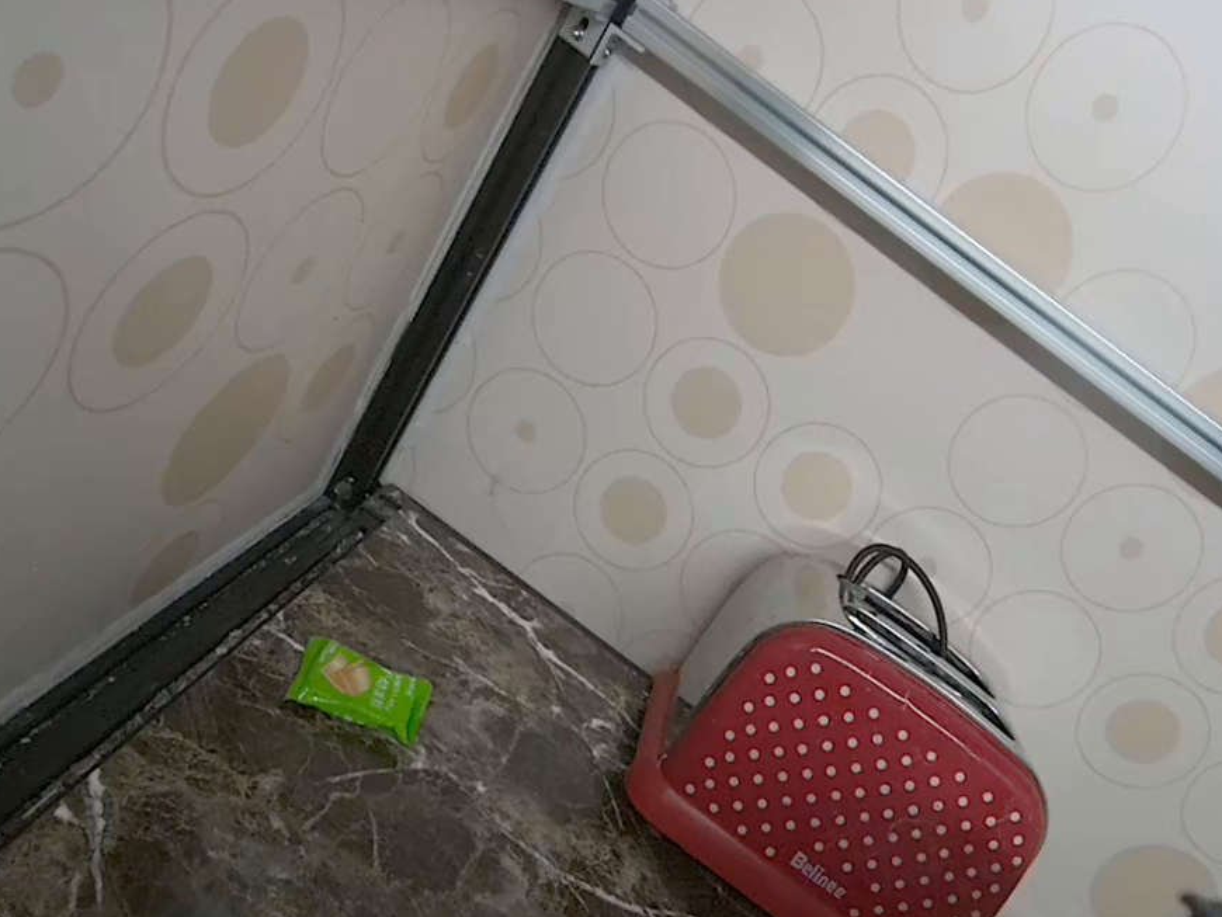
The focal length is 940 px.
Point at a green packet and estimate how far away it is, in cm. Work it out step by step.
Location: (342, 681)
Edges: (301, 666), (426, 713)
Apparent span = sqrt((426 - 301)^2 + (713 - 666)^2) = 134 px
True span: about 8.2 cm
Depth = focal length * true span / apparent span = 940 * 8.2 / 134 = 57.5 cm
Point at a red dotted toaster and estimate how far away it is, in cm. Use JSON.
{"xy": [829, 768], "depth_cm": 63.5}
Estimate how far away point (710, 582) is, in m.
0.817
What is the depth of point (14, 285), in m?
0.333
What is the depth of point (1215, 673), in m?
0.765
